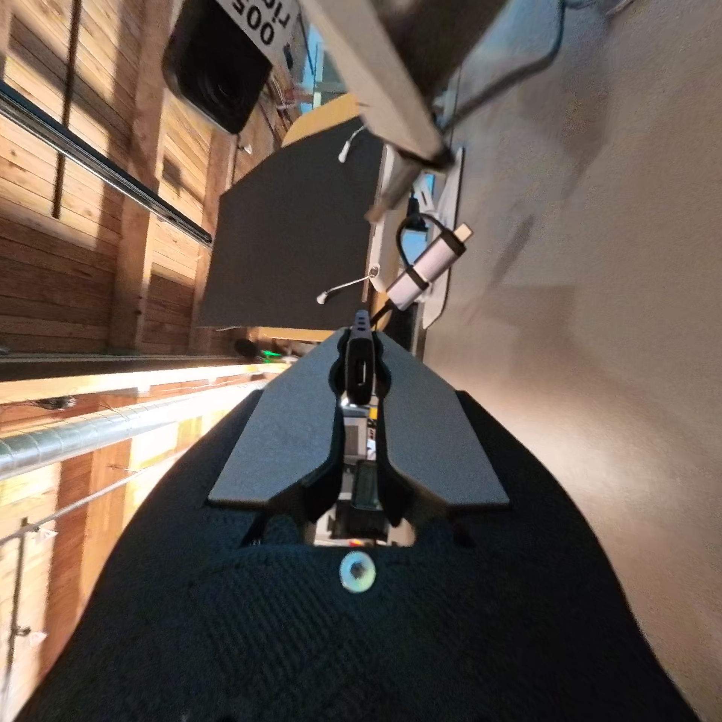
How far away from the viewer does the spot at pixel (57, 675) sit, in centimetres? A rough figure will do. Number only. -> 4
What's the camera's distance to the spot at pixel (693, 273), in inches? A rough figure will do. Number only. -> 3
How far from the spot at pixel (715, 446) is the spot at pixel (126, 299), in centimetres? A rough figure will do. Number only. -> 377
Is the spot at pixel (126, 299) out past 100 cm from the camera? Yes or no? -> Yes.
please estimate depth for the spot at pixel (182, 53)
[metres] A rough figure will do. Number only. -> 0.16
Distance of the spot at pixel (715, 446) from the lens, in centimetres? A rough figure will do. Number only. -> 7
